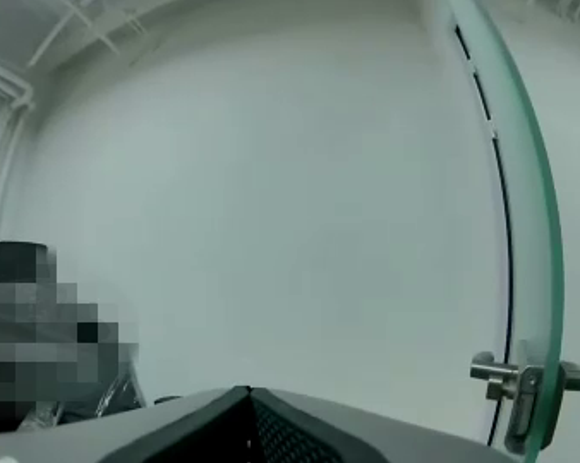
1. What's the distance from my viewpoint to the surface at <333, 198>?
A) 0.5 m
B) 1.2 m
B)
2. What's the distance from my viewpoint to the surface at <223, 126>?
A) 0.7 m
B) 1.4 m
B)
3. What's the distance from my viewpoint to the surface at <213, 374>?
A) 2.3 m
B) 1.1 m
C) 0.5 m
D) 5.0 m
B)
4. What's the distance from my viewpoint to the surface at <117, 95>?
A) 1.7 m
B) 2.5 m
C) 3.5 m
A)
